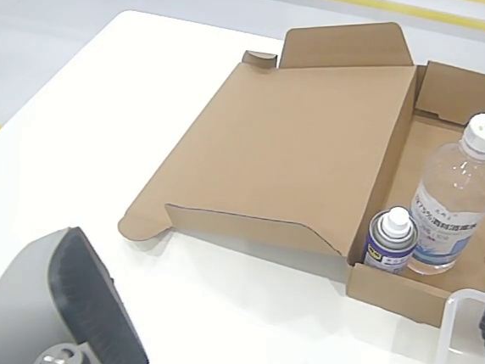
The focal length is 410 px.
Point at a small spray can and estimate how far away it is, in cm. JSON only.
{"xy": [392, 235], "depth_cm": 33.9}
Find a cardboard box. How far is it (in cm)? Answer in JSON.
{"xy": [293, 154], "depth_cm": 46.9}
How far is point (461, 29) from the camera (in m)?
2.079
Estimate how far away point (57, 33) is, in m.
2.059
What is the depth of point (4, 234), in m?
0.462
